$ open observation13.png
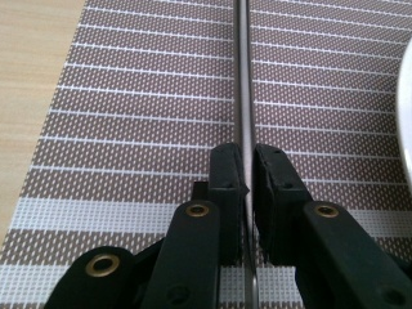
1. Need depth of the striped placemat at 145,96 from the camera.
12.7cm
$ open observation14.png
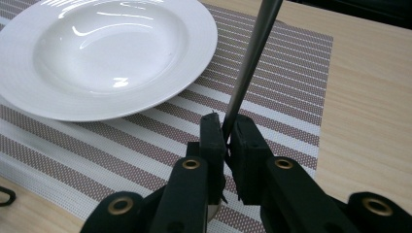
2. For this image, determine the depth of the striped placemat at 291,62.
24.6cm
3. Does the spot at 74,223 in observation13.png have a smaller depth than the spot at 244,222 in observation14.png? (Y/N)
Y
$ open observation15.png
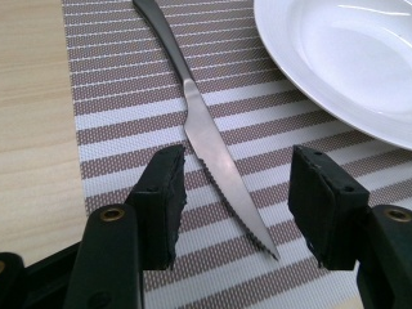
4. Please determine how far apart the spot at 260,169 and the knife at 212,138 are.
3.6cm
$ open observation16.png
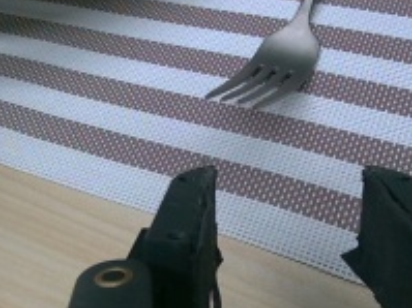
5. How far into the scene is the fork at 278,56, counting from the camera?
17.0cm
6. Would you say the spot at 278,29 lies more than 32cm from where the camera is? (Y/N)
N
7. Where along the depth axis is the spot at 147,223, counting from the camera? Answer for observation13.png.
10.4cm
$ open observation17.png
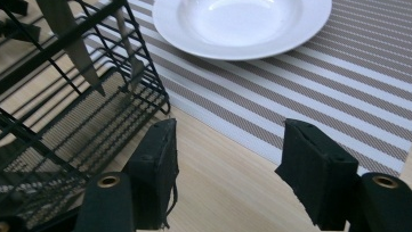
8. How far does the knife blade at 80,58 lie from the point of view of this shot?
21.1cm
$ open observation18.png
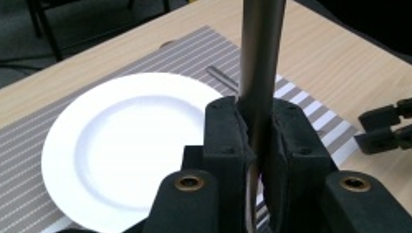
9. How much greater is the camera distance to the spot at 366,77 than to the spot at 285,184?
42.8cm
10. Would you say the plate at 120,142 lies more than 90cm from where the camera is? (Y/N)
N
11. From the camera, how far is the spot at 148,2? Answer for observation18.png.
171.8cm
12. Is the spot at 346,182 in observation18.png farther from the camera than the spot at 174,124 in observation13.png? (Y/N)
N
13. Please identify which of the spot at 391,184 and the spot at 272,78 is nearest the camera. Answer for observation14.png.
The spot at 391,184
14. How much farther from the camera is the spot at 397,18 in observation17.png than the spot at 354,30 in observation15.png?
5.6cm
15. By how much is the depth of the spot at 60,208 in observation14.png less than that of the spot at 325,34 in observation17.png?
14.7cm
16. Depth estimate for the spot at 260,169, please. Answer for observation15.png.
17.8cm
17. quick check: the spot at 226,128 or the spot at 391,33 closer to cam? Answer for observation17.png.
The spot at 226,128
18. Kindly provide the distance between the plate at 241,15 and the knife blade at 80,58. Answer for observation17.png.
20.8cm
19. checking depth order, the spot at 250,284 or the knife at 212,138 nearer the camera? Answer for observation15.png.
The spot at 250,284
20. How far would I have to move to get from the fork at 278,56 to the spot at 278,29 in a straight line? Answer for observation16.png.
1.7cm
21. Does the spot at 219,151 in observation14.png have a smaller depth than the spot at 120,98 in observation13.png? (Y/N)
Y
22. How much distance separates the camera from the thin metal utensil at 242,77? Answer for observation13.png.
10.4cm
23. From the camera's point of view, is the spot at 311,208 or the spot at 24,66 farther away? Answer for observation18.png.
The spot at 24,66
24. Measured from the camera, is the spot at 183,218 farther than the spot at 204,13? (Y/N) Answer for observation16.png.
N
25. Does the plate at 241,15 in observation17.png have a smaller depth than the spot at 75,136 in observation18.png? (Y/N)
Y
